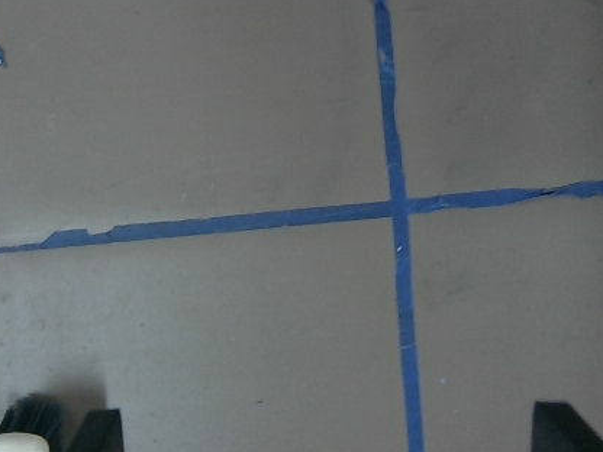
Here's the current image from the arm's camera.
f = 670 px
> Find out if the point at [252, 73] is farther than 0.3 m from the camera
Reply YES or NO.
YES
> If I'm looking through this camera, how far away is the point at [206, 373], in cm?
roughly 43.5 cm
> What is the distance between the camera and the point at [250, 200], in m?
roughly 0.429 m
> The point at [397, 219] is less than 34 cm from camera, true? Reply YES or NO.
NO
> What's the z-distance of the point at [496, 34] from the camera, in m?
roughly 0.431 m
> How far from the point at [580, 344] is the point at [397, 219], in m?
roughly 0.143 m
